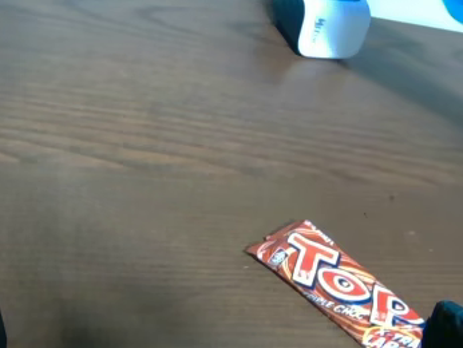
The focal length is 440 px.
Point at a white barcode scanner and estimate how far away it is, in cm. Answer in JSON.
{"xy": [320, 6], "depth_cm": 46.4}
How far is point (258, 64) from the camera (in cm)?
46.9
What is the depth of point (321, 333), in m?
0.26
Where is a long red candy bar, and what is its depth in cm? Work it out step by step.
Location: (296, 252)
Endpoints: (344, 329), (382, 285)
Size in pixels = sqrt((382 - 344)^2 + (329 - 285)^2) = 58 px
Physical size: about 3.6 cm
Distance from the camera = focal length * physical size / size in pixels = 440 * 3.6 / 58 = 27.3 cm
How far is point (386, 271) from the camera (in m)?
0.30
